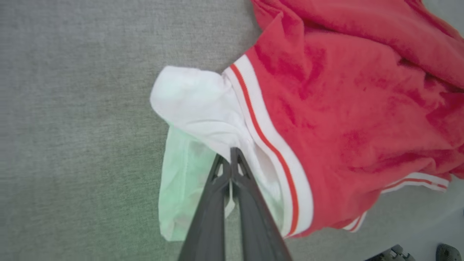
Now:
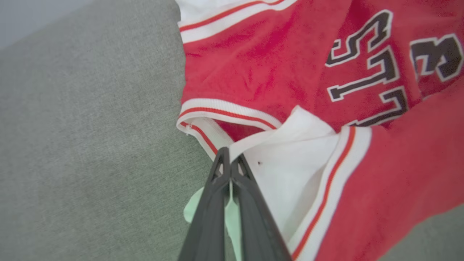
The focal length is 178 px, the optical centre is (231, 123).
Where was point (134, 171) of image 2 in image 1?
out of view
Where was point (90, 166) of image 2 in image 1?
out of view
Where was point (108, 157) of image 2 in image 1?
out of view
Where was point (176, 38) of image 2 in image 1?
out of view
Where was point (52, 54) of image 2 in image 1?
out of view
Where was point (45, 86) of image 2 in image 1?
out of view
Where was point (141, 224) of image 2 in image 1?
[67, 27]
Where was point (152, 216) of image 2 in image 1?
[85, 23]
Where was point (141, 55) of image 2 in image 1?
out of view
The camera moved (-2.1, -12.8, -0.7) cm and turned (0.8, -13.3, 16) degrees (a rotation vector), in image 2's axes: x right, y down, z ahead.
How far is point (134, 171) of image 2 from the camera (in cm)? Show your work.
In image 1: out of view, so can't triangulate
Estimated depth ≈ 16.7 cm
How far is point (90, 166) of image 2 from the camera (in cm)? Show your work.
In image 1: out of view, so can't triangulate
Estimated depth ≈ 17.4 cm
